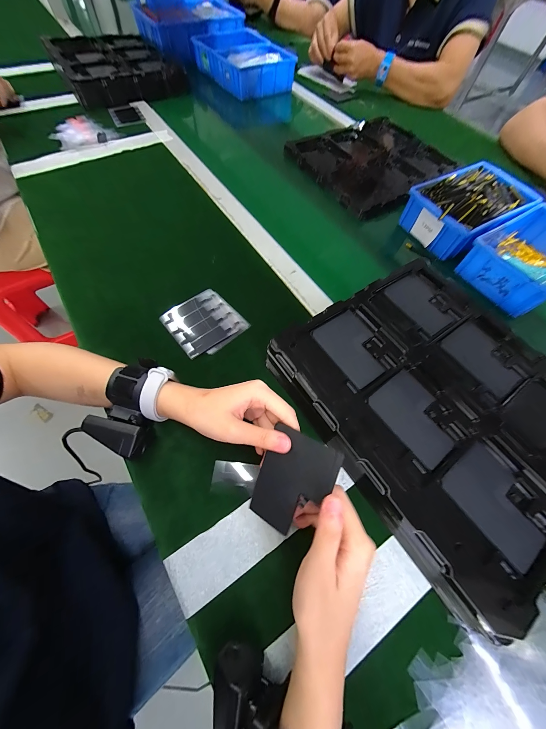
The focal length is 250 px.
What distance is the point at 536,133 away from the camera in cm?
58.3

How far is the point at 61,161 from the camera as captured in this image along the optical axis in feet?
1.600

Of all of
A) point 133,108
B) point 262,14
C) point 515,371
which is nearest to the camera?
point 515,371

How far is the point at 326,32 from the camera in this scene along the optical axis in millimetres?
785

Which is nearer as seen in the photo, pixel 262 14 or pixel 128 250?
pixel 128 250

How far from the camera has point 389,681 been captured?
208 millimetres

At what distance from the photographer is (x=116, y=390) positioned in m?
0.252

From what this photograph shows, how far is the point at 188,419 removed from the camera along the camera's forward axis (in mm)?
232

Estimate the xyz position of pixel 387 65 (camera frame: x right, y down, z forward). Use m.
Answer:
(0.347, -0.904, 0.745)

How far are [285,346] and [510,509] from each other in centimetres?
26.7

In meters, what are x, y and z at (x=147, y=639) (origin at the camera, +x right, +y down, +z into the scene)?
(-0.163, 0.358, 0.321)

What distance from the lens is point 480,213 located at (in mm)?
414

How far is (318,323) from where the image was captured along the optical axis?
1.022 ft

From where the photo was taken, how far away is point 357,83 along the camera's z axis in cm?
80.7

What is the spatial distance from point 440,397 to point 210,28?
1215mm

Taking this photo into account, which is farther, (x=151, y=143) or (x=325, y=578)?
(x=151, y=143)

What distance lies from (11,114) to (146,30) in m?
0.486

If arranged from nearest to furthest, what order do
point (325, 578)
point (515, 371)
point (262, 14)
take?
point (325, 578), point (515, 371), point (262, 14)

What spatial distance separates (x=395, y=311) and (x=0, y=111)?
94.5cm

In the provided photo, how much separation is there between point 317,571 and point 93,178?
29.36 inches

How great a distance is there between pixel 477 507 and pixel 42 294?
5.293 ft

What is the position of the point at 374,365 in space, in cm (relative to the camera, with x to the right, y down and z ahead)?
(12.1, 0.1, 29.5)
